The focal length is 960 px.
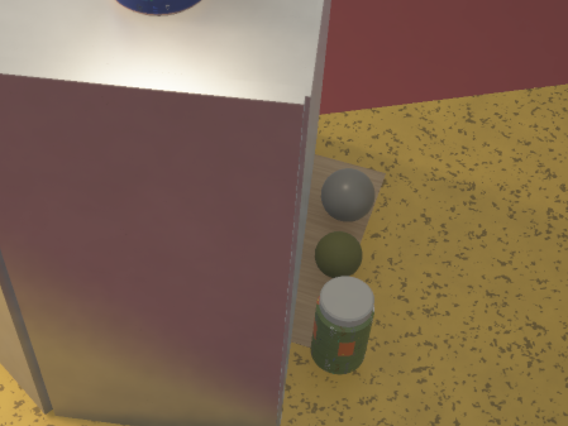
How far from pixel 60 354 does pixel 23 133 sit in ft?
1.038

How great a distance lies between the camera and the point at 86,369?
93.9 centimetres

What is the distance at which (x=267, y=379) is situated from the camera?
912mm

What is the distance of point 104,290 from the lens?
0.822 m

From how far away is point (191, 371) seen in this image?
916 mm

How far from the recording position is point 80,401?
0.996m

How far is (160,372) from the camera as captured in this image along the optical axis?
926 millimetres

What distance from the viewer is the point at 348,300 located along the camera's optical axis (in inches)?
39.59

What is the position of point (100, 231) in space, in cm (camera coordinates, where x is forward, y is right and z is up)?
(75.6, -14.5, -1.5)

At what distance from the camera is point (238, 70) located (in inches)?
25.26

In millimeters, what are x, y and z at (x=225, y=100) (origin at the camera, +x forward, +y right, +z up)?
(628, -38, 73)

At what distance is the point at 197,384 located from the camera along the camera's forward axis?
93.7cm

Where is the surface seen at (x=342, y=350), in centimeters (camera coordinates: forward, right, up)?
(103.3, 6.3, -14.8)
